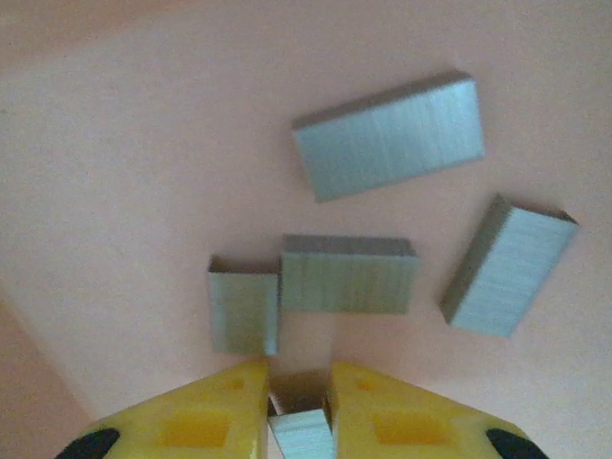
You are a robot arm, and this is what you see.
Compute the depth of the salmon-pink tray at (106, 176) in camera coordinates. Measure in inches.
2.8 inches
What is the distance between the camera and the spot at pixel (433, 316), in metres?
0.086 metres
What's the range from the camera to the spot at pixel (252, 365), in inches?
3.4 inches
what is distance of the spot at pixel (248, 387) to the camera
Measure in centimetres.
7.8 centimetres
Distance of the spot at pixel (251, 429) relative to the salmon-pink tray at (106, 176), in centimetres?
4.6 centimetres
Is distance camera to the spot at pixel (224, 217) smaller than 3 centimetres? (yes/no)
no
